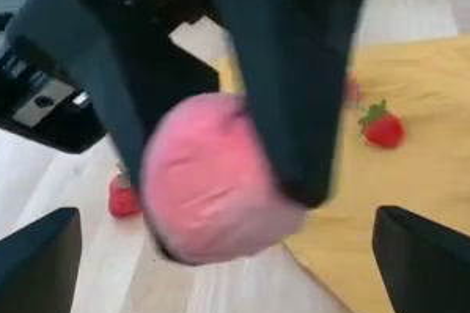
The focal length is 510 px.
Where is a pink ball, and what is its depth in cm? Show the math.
Position in the image: (220, 213)
Endpoints: (170, 114), (249, 253)
Apparent size = √((249 - 170)² + (253 - 114)²) = 160 px
Physical size ≈ 2.9 cm
Depth = focal length × physical size / apparent size = 510 × 2.9 / 160 = 9.2 cm
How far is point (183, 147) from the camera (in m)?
0.09
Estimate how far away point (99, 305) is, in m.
0.35
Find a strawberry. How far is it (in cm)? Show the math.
Position in the image: (381, 125)
Endpoints: (368, 110), (395, 146)
Apparent size = √((395 - 368)² + (146 - 110)²) = 45 px
Physical size ≈ 3.1 cm
Depth = focal length × physical size / apparent size = 510 × 3.1 / 45 = 35.1 cm
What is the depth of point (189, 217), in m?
0.09
